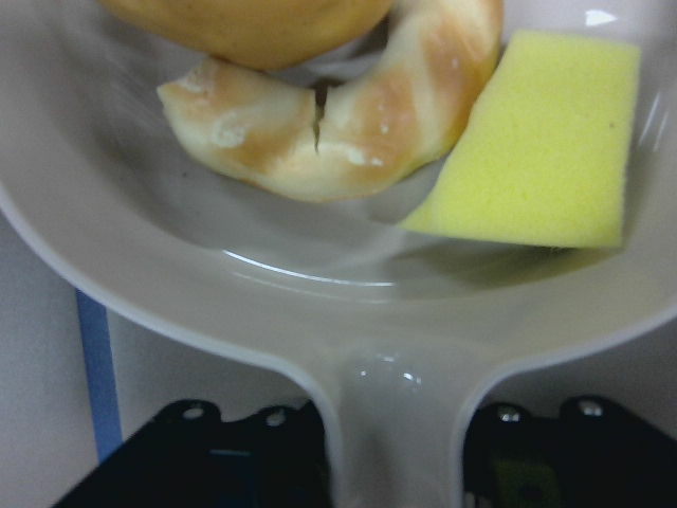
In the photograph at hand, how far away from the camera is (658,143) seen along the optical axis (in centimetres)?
16.3

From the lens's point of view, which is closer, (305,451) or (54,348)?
(305,451)

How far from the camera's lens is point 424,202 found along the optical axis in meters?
0.145

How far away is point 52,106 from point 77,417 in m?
0.106

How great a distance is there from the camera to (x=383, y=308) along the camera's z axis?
159 millimetres

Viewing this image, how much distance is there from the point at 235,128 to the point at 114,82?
0.057m

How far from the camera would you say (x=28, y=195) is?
13.4cm

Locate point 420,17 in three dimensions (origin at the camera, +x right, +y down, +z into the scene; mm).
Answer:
(20, -65, 138)

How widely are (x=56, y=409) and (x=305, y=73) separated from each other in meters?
0.145

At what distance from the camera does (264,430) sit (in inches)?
4.10

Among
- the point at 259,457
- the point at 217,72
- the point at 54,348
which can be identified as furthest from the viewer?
the point at 54,348

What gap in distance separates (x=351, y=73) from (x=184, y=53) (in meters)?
0.055

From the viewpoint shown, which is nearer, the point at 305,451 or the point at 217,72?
the point at 305,451

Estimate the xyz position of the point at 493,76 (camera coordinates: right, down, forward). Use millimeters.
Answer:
(42, -51, 142)

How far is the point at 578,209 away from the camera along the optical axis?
0.136 meters

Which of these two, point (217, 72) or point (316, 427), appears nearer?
point (316, 427)

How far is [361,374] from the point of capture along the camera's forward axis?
127 millimetres

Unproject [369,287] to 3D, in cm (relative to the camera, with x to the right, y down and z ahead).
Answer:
(0.8, 1.2, 16.5)

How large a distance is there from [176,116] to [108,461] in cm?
9.2

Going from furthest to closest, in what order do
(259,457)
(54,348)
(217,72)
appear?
(54,348), (217,72), (259,457)

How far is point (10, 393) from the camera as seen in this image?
0.174 m

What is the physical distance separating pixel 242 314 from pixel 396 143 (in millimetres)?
67

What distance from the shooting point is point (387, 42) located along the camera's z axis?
0.157 meters
